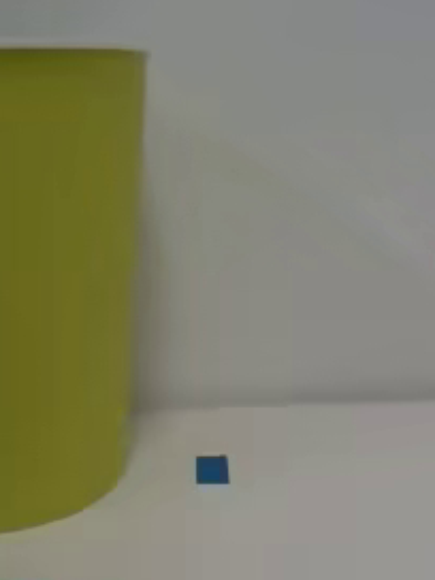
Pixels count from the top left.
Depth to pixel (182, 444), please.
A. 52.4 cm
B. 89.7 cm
A. 52.4 cm

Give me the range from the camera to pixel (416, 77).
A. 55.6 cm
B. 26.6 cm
A. 55.6 cm

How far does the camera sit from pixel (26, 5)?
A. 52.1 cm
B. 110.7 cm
A. 52.1 cm

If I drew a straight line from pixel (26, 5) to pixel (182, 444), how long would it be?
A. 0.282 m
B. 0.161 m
A. 0.282 m

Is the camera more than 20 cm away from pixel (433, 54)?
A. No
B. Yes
B. Yes

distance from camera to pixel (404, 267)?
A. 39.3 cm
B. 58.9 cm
B. 58.9 cm

